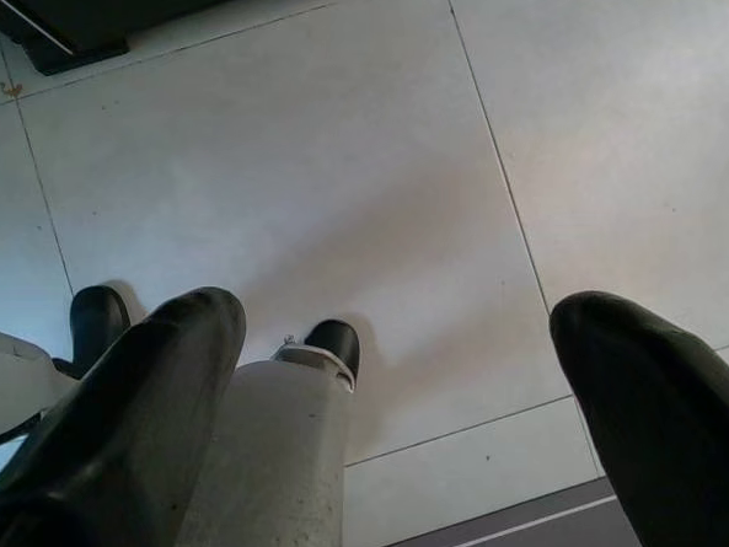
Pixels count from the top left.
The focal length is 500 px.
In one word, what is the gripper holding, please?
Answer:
Nothing
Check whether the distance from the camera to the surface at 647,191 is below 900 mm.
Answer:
Yes
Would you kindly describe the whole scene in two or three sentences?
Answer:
The camera looks down at a floor of large pale tiles with thin dark joints and soft shadows. Two dark gripper fingers reach in from the lower part of the view, with pale, leg-like shapes ending in black, shoe-like tips near the left one. Part of a black object shows at the top left, and a grey strip with a white line runs along the bottom right.
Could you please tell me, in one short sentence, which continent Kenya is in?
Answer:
Kenya is in Africa.
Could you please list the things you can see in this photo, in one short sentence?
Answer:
I can see a pale tiled floor, two black gripper fingers, light-coloured leg-like shapes with dark rounded ends, and part of a black object in a corner.
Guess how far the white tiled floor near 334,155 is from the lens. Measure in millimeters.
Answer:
609 mm
